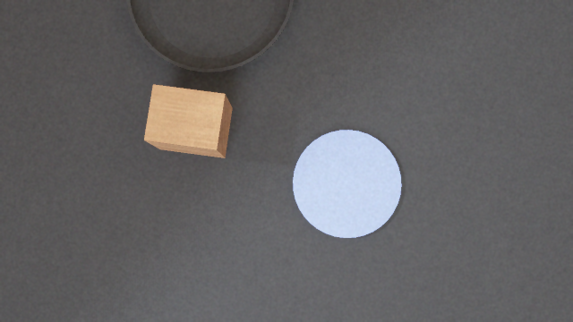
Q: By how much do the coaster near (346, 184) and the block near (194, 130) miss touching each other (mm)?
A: approximately 63 millimetres
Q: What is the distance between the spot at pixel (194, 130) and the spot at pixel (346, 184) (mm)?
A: approximately 143 millimetres
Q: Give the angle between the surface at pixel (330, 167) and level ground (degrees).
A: approximately 0°
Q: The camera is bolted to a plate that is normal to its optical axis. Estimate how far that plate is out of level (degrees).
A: approximately 6°
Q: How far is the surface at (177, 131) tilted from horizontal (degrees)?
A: approximately 0°
